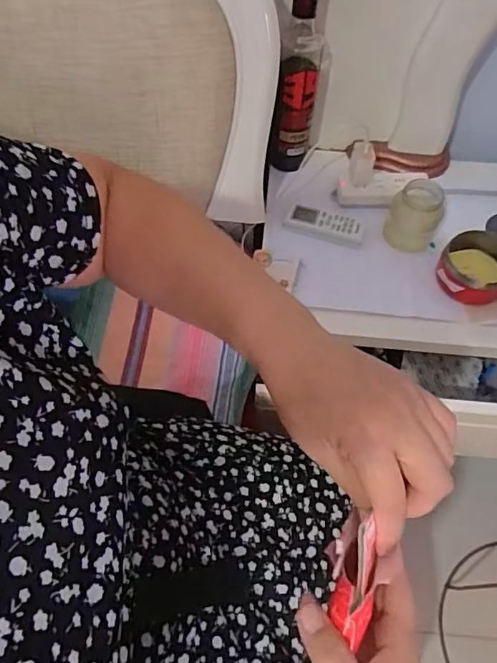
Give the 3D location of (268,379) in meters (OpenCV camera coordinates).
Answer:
(0.011, 0.027, 0.290)

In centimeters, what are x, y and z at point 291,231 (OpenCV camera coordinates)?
(6.6, -15.3, 77.1)

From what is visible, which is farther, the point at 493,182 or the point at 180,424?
the point at 493,182

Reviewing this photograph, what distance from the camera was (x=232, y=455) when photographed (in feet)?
1.787

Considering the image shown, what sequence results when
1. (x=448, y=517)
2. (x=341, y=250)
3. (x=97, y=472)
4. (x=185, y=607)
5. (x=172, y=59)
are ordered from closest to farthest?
(x=97, y=472) → (x=185, y=607) → (x=172, y=59) → (x=341, y=250) → (x=448, y=517)

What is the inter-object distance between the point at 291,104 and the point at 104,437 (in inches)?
23.18

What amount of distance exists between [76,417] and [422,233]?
0.592 metres

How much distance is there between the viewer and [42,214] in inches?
12.54

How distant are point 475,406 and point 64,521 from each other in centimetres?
56.6

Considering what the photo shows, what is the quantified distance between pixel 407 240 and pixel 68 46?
524mm

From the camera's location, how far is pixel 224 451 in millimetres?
543

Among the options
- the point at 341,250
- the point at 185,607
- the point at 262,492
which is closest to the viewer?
the point at 185,607

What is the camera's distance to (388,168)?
84.3cm

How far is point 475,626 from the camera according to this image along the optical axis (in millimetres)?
942

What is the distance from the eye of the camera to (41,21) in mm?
597

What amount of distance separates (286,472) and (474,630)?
664mm

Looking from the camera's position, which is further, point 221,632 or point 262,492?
point 262,492

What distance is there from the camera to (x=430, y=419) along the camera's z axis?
28.2 centimetres

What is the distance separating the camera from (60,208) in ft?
1.086

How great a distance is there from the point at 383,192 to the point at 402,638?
0.652 meters

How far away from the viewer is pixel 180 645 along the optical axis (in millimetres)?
405

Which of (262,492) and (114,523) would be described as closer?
(114,523)

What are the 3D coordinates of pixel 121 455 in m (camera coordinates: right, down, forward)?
(-0.088, 0.086, 0.351)
